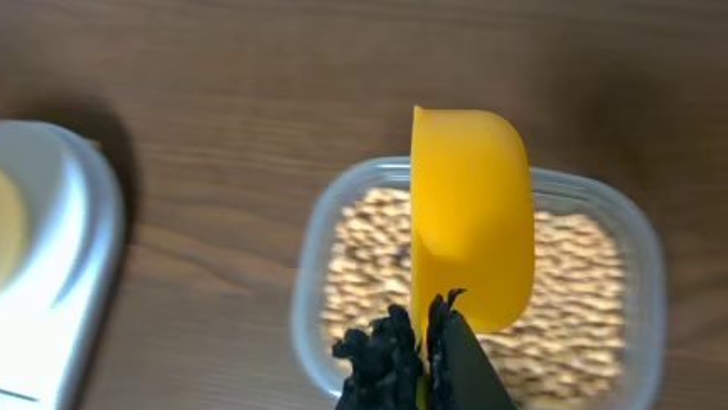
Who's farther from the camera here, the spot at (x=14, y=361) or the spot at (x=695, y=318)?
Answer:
The spot at (x=14, y=361) is the more distant one.
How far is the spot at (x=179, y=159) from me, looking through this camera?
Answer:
Close to 0.376 metres.
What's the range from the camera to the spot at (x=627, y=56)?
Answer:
Approximately 0.324 metres.
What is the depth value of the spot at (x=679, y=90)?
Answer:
Roughly 0.312 metres.
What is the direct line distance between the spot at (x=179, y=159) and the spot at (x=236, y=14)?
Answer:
~0.113 metres
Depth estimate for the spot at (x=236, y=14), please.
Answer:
Somewhere near 0.394 metres.
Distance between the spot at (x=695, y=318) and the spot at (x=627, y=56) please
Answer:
Roughly 0.159 metres.
